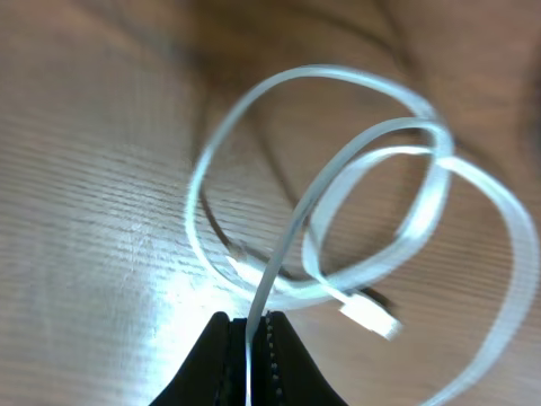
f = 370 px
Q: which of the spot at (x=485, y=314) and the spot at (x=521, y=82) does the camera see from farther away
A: the spot at (x=485, y=314)
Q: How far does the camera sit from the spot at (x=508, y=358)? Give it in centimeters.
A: 22.8 cm
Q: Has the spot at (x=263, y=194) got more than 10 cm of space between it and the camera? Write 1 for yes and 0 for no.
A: 1
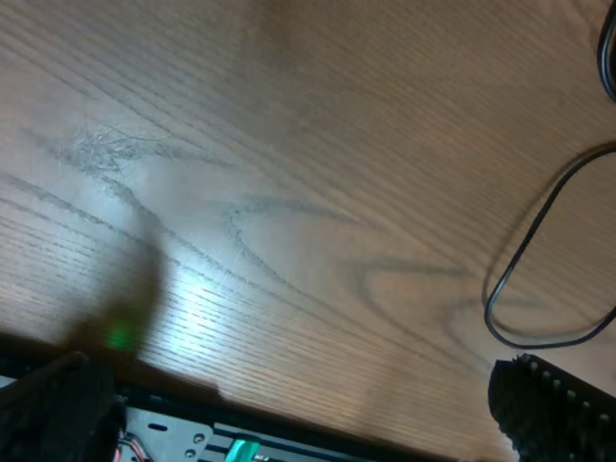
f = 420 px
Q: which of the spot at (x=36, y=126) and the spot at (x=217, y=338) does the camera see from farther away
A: the spot at (x=217, y=338)
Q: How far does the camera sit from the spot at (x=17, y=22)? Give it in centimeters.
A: 22.8 cm
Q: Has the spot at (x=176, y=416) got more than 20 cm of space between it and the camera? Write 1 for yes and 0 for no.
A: 1
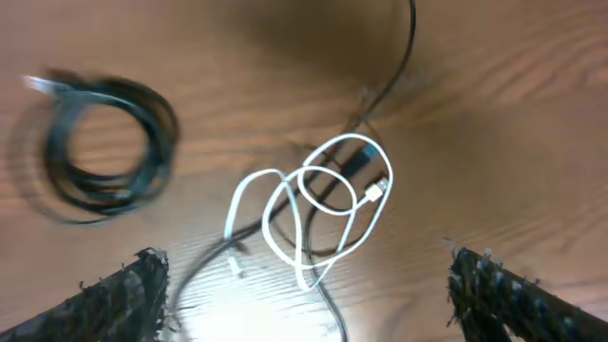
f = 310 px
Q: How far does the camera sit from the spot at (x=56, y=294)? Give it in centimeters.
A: 28.2 cm
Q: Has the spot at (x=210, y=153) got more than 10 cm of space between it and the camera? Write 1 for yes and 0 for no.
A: 1
